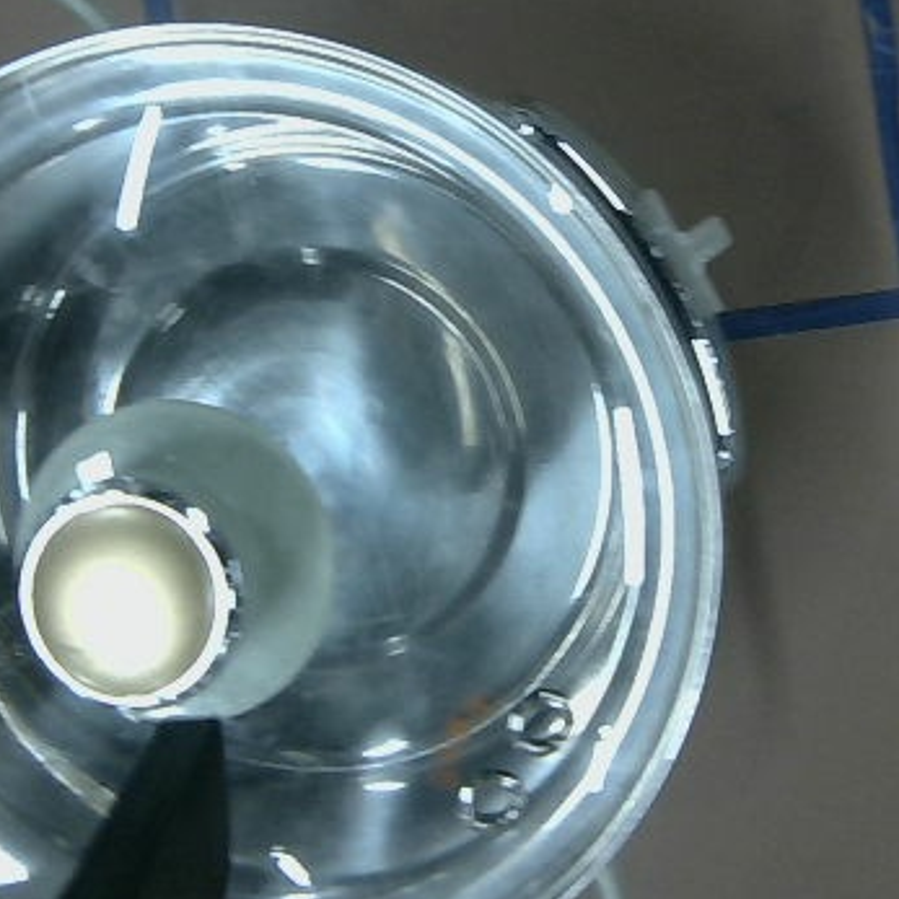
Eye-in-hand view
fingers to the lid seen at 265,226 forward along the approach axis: 20 cm
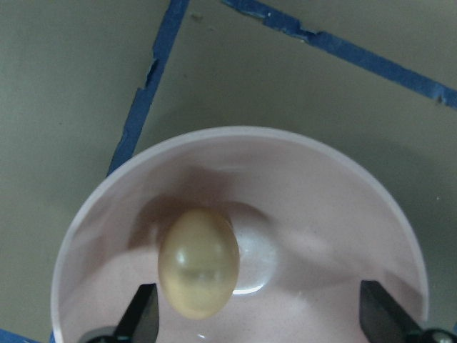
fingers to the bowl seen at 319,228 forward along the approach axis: 2 cm
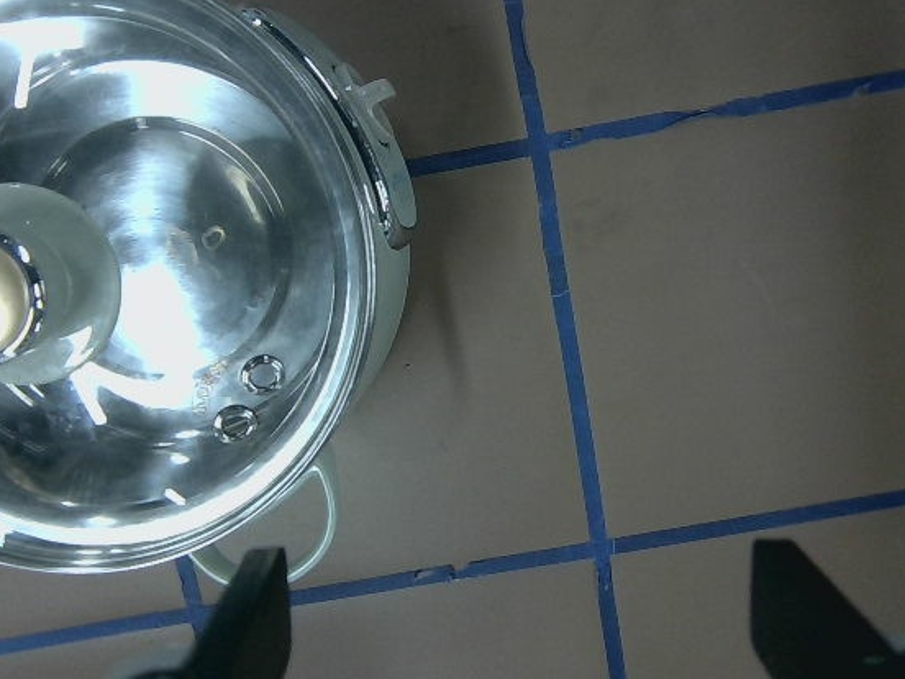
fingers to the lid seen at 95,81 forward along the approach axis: 19 cm
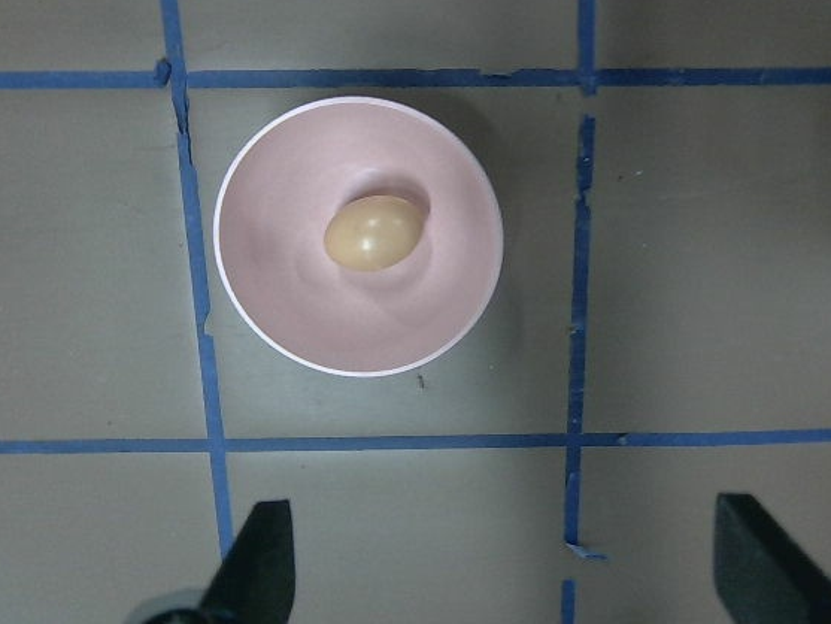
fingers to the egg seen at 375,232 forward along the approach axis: 23 cm
